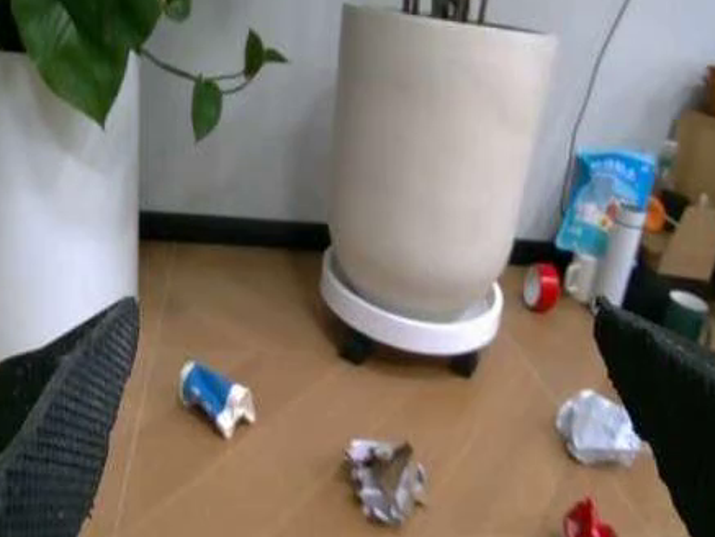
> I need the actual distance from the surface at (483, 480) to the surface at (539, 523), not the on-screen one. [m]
Around 0.096 m
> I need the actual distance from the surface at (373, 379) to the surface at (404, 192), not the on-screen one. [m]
Around 0.289 m
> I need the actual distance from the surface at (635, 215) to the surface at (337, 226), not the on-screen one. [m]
Around 0.777 m
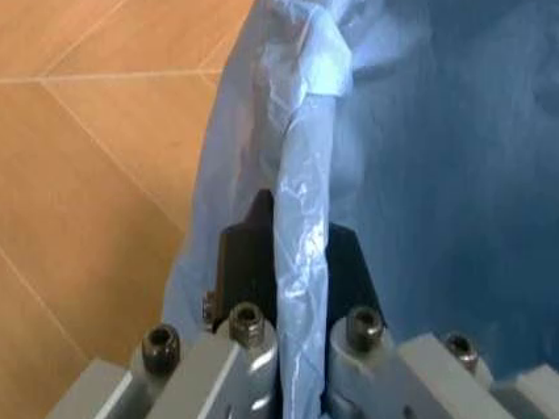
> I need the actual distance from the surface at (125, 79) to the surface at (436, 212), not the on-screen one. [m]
Around 0.440 m
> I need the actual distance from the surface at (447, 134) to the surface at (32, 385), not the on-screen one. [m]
Around 0.398 m
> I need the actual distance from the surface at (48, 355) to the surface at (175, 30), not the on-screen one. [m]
Around 0.355 m
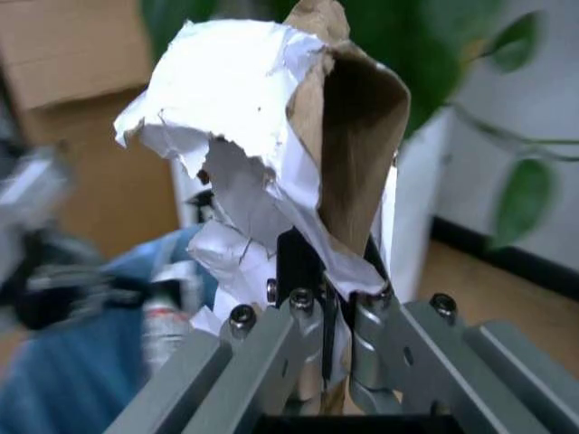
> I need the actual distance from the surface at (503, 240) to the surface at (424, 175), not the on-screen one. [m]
Around 0.167 m
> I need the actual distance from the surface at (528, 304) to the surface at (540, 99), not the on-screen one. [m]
Around 0.368 m
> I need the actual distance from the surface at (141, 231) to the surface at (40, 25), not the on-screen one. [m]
Around 0.463 m
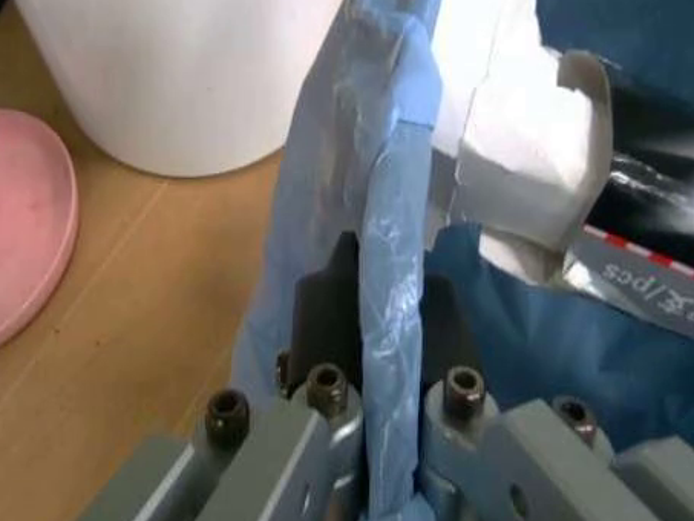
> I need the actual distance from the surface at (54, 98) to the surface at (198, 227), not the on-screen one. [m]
Around 0.216 m
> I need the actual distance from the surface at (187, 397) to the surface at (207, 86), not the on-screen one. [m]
Around 0.211 m
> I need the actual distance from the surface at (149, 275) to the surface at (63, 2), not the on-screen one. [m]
Around 0.195 m
